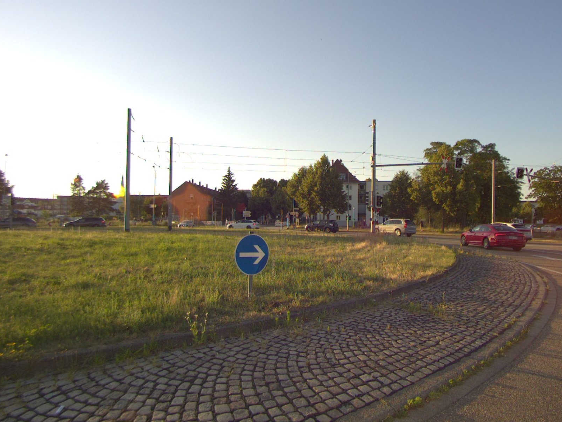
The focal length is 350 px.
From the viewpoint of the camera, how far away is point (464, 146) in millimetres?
51764

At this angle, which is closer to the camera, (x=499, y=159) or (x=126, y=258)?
(x=126, y=258)

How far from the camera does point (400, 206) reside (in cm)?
5826

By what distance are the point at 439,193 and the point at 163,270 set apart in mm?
43349

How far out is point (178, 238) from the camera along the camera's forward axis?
13.5 m

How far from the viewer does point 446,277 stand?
7.79m

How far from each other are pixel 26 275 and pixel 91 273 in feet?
3.61

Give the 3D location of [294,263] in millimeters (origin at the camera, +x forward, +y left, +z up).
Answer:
(8082, -325, -1184)

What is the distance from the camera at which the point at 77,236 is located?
46.2 ft

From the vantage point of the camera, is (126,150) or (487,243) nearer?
(487,243)

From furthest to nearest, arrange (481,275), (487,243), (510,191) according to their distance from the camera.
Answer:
(510,191) → (487,243) → (481,275)

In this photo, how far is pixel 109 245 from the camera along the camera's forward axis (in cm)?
1088

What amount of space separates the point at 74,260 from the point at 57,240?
15.4 feet

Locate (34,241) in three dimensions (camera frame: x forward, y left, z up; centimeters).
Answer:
(1171, 815, -96)

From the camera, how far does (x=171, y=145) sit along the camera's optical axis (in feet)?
110

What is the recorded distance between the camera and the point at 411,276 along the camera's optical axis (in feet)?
23.9

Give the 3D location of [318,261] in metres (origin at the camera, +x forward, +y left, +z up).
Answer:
(8.94, -0.98, -1.26)

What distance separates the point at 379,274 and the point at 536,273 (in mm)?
4926

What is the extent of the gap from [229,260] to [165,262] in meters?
3.46

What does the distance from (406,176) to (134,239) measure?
54071 mm

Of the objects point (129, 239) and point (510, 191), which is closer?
point (129, 239)

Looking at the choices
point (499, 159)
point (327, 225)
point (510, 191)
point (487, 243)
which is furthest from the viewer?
point (510, 191)

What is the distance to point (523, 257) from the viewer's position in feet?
44.3
